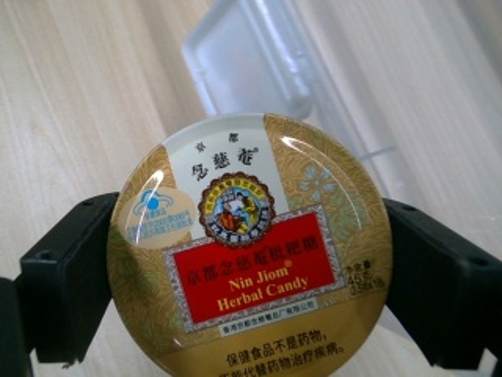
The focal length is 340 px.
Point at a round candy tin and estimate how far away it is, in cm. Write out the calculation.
Location: (248, 252)
Edge pixels: (108, 247), (391, 243)
Span in pixels = sqrt((391 - 108)**2 + (247 - 243)**2) = 283 px
Actual span ~ 6.6 cm
Distance = focal length * actual span / span in pixels = 340 * 6.6 / 283 = 7.9 cm
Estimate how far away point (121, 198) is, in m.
0.082
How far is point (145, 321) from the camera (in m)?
0.079
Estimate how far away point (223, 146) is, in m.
0.079
